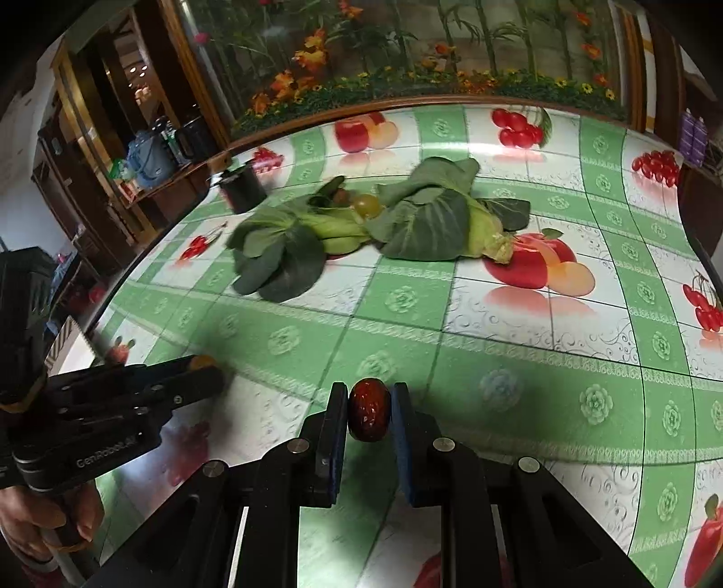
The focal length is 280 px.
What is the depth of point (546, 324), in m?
0.143
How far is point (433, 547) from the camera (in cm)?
9.1
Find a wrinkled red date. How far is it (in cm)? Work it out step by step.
Position in the image: (370, 400)
Opposite edges: (368, 377), (368, 441)
Size in the image = 441 - 377 = 64 px
Physical size: about 2.7 cm
Distance from the camera = focal length * physical size / size in the image = 280 * 2.7 / 64 = 11.8 cm
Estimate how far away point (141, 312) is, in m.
0.267
